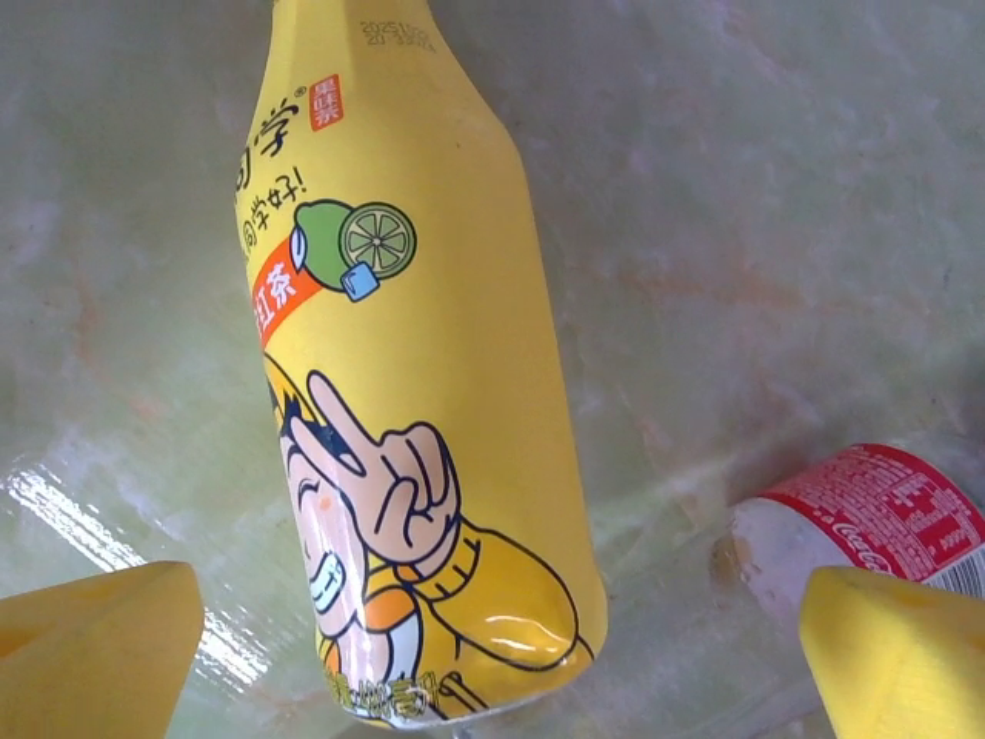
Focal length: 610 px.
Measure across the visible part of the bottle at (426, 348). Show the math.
Actual size ≈ 5.9 cm
Edge pixels: (268, 379), (551, 325)
Size in the image = √((551 − 268)² + (379 − 325)²) = 288 px
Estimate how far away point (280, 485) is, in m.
0.17
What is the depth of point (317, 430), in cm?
11.4
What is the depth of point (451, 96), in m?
0.12
